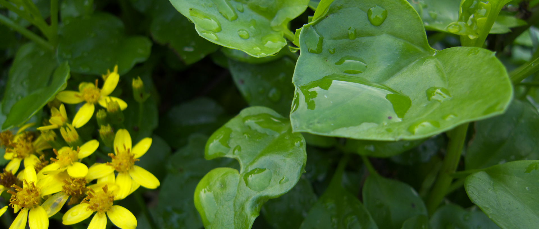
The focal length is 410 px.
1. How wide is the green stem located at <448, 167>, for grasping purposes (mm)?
4 mm
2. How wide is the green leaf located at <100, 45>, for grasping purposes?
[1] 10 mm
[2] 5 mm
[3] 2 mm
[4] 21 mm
4
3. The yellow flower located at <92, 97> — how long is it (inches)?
0.7 in
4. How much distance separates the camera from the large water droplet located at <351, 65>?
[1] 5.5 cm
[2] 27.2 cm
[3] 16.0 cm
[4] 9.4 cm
4
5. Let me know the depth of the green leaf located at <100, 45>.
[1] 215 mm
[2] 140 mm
2
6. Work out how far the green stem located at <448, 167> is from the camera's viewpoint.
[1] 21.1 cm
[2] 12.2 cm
2
